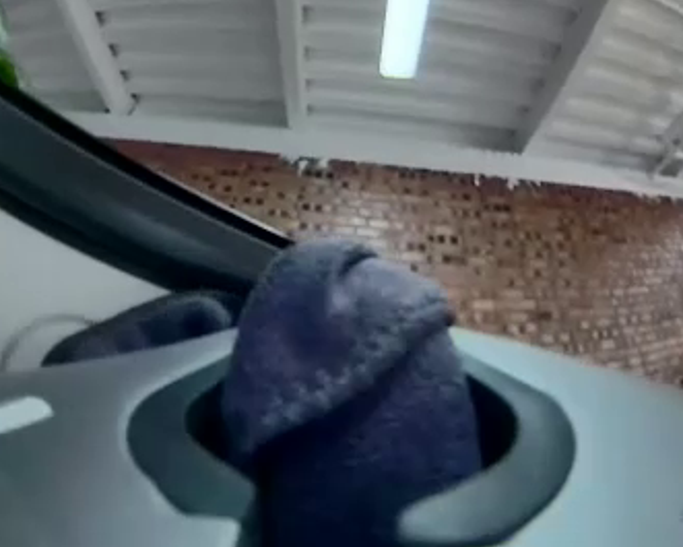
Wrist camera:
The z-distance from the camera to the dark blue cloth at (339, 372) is 0.08 m.
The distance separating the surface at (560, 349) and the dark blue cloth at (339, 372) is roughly 1.83 m.
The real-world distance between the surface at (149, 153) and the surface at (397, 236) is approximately 1.73 m.
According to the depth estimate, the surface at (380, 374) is 0.08 m from the camera.
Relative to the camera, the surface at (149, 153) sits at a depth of 1.82 m.
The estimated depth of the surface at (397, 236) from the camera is 1.67 m.
